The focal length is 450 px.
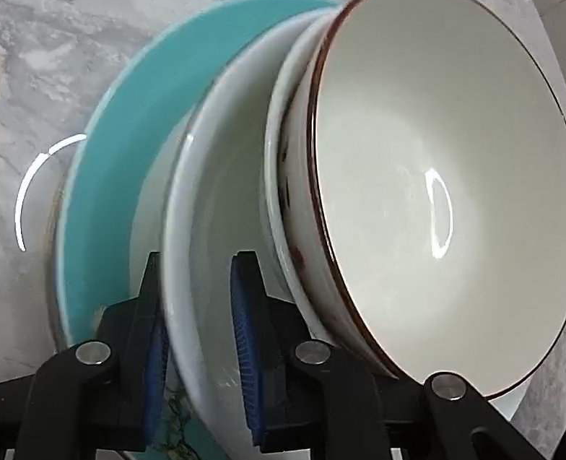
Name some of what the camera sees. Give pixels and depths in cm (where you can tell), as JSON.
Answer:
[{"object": "brown-rimmed bowl", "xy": [439, 190], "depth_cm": 15.8}, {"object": "teal flowered plate", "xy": [112, 160], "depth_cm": 12.5}, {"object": "large white bowl", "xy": [208, 241]}]

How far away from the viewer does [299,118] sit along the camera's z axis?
0.090 metres

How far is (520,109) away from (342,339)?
0.357ft

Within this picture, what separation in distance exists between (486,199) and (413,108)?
4.4 cm

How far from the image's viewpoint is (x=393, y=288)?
0.148 m

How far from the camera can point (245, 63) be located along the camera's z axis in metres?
0.109

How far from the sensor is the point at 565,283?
5.22 inches

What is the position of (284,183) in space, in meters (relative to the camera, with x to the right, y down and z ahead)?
(0.000, -0.009, 0.093)

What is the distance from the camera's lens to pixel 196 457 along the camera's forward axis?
0.130 metres

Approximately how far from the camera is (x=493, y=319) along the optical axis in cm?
13.9

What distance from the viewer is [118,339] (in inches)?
3.34

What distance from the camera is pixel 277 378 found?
0.259 ft

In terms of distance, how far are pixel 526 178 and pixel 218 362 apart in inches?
4.84

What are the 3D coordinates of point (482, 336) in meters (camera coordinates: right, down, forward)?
(0.067, 0.037, 0.137)

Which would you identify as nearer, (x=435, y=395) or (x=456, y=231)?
(x=435, y=395)

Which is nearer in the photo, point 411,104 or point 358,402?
point 358,402

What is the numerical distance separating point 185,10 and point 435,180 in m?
0.135
